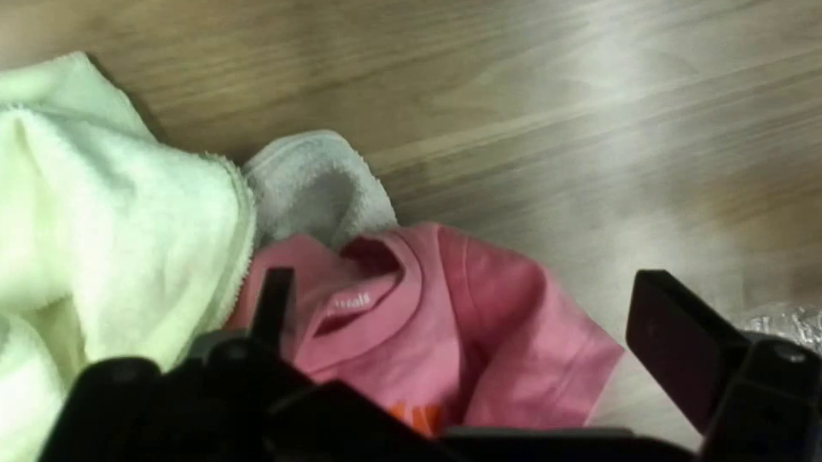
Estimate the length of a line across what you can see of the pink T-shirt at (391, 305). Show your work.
Physical size: about 13.6 cm
Edges: (271, 246), (594, 404)
Apparent size = sqrt((594 - 271)^2 + (404 - 246)^2) = 360 px
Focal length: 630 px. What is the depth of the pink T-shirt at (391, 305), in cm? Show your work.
Depth = focal length * physical size / apparent size = 630 * 13.6 / 360 = 23.8 cm
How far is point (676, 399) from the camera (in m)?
0.138
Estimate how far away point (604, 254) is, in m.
0.349
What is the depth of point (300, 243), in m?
0.251
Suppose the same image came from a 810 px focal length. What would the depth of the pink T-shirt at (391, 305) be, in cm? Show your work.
Depth = focal length * physical size / apparent size = 810 * 13.6 / 360 = 30.6 cm
